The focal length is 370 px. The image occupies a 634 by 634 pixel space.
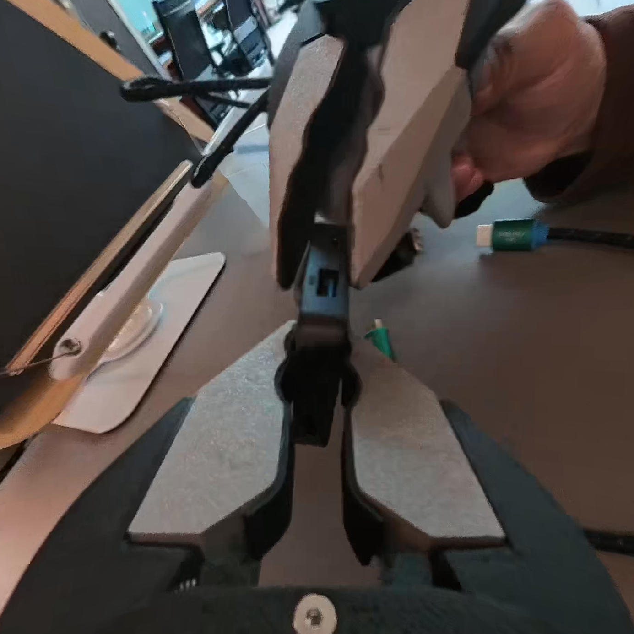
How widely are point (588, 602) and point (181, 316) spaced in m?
0.376

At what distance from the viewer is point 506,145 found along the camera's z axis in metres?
0.197

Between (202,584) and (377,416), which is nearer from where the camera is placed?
(202,584)

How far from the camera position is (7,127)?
0.274 metres

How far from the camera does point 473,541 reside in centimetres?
5.9

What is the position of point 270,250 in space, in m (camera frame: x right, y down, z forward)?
(-0.049, -0.065, 0.397)

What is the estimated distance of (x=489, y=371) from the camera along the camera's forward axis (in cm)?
20.0

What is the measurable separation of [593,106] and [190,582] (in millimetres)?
255

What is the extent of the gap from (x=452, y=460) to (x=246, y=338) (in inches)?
10.05

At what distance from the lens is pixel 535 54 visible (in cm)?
16.4

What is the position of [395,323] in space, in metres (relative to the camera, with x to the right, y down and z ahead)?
(0.053, 0.007, 0.253)

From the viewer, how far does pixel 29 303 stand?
231mm

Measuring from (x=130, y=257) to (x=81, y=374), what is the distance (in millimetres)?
90

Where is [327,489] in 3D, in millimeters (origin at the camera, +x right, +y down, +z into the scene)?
(6, 96, 192)

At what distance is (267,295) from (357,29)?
21.5 cm

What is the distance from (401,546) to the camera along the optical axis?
6.1cm

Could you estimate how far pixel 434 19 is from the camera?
12.3 centimetres

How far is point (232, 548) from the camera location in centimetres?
6.2

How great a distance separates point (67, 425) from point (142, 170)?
238 mm
